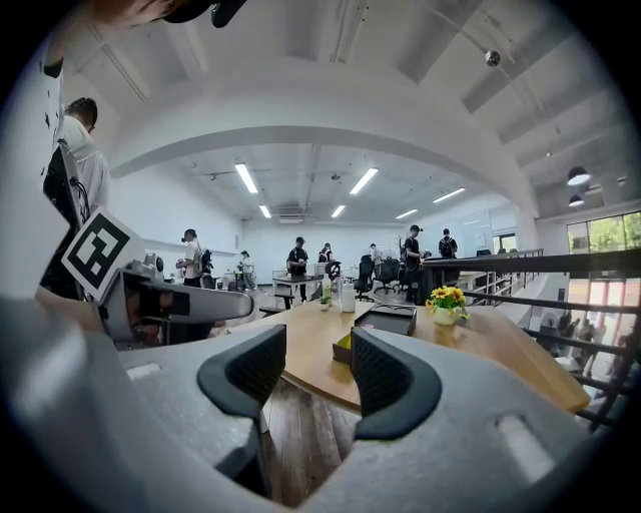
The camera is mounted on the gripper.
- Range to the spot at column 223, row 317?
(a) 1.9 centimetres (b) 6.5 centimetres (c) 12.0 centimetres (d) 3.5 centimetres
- c
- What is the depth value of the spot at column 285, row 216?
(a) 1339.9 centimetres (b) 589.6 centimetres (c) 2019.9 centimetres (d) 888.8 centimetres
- b
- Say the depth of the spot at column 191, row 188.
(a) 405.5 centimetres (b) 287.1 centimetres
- b
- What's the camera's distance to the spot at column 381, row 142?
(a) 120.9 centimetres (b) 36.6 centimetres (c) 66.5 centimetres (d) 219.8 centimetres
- a
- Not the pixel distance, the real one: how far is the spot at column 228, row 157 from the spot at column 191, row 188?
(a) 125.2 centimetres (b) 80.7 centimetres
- a
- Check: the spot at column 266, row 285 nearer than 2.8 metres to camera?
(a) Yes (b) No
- b
